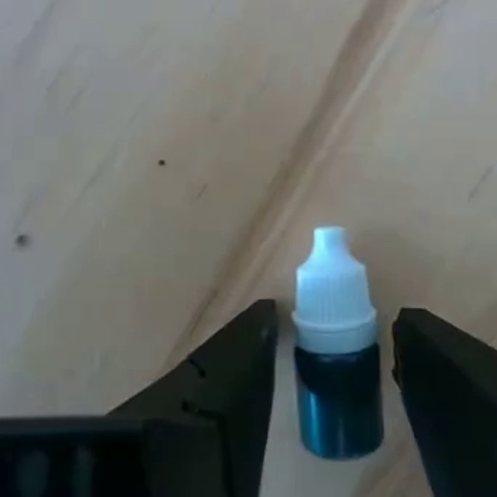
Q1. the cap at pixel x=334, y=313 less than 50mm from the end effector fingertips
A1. Yes.

